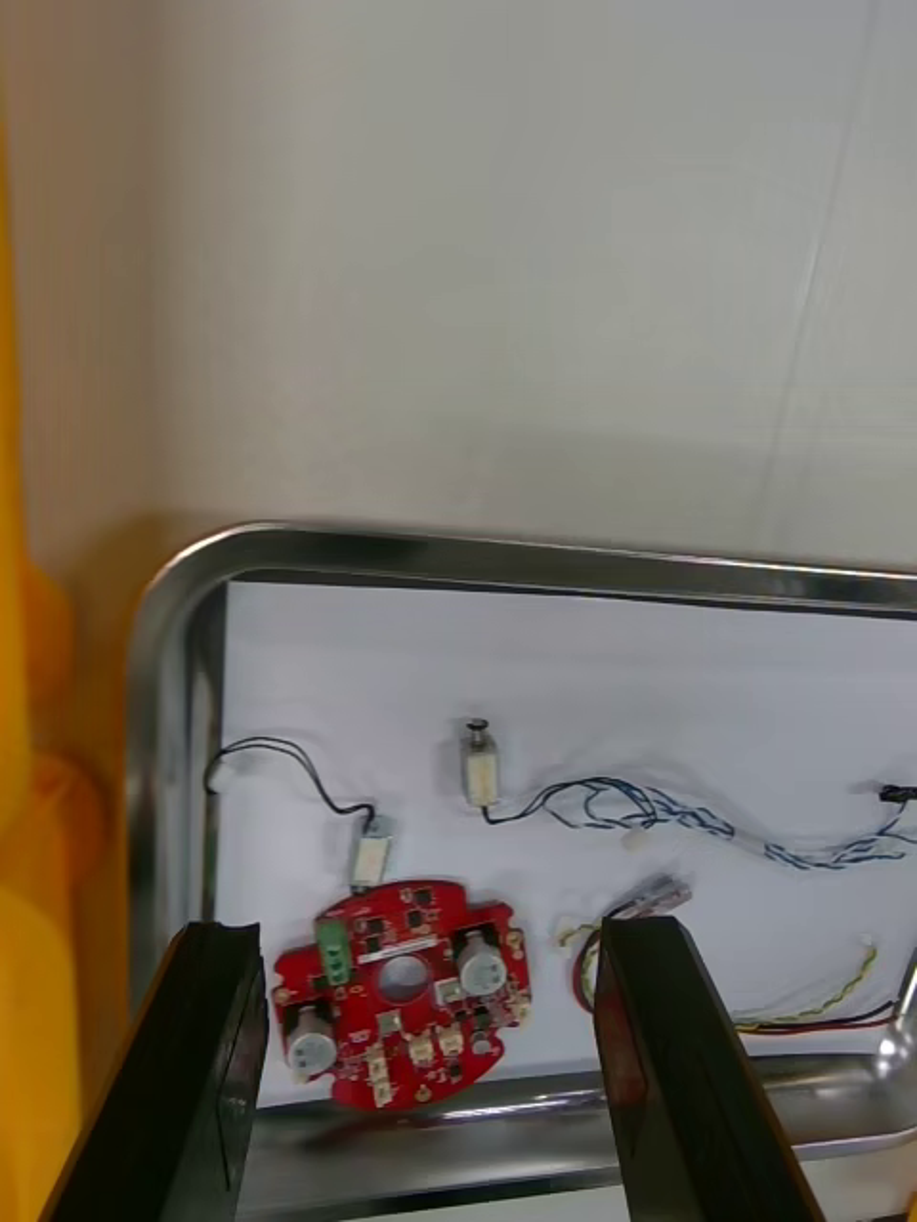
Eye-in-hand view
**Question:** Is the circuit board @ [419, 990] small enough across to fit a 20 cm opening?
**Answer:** Yes

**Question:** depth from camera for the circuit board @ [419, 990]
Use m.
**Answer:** 0.270 m

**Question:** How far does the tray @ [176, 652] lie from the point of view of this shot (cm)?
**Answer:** 20.0 cm

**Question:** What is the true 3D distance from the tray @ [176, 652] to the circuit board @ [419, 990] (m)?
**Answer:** 0.159 m

